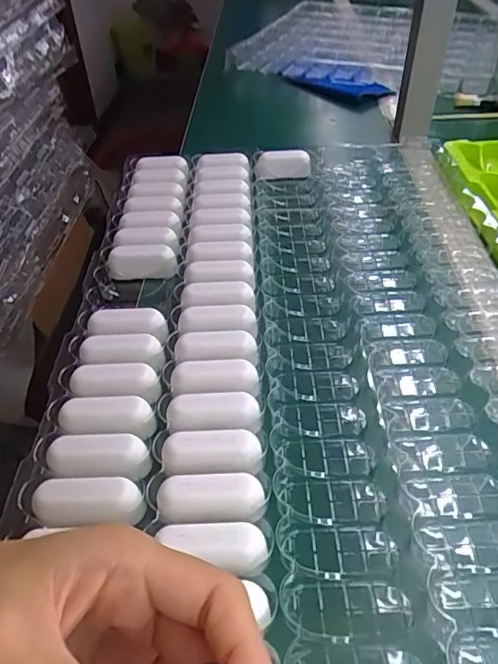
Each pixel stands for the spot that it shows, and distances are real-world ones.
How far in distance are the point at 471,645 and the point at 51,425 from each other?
278 mm

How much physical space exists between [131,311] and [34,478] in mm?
155

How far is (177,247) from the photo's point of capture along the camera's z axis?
48.7 centimetres

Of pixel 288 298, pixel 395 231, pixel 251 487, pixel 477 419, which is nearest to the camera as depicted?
pixel 251 487

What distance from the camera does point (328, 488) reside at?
12.63 inches

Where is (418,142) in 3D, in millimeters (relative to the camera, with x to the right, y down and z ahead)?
(225, -252, 664)

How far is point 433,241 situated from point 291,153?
8.26 inches

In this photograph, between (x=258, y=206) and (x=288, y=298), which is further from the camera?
(x=258, y=206)

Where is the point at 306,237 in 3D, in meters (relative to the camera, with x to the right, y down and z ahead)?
(0.062, -0.101, 0.534)

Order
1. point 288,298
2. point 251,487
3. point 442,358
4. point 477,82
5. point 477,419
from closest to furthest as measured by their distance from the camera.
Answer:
1. point 251,487
2. point 477,419
3. point 442,358
4. point 288,298
5. point 477,82

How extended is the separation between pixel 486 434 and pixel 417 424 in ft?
0.149

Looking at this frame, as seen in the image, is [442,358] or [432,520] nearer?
[432,520]

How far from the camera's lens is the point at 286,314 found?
0.432 metres

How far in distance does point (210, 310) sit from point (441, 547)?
0.767ft

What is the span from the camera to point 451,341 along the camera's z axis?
0.406 m

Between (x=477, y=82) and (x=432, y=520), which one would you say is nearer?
(x=432, y=520)

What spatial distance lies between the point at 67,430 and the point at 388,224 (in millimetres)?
381

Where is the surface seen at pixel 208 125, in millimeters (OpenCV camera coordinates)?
(-95, -489, 1186)

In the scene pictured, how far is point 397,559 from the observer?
0.289m

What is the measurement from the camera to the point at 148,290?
0.471 metres

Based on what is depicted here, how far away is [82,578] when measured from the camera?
0.546 feet

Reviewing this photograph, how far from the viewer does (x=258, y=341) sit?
15.41 inches

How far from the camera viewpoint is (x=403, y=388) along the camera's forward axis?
373 millimetres
